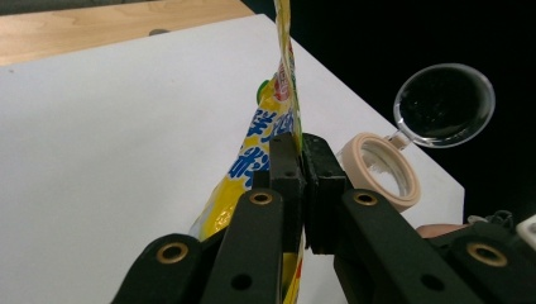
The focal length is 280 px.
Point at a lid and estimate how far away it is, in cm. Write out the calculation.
Position in the image: (445, 96)
Endpoints: (436, 64), (452, 145)
Span in the image = √((452 − 436)² + (145 − 64)²) = 83 px
True span ≈ 7.8 cm
Depth = focal length × true span ÷ span in the image = 280 × 7.8 ÷ 83 = 26.3 cm
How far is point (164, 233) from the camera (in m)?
0.221
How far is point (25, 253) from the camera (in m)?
0.175
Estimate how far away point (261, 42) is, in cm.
47.2
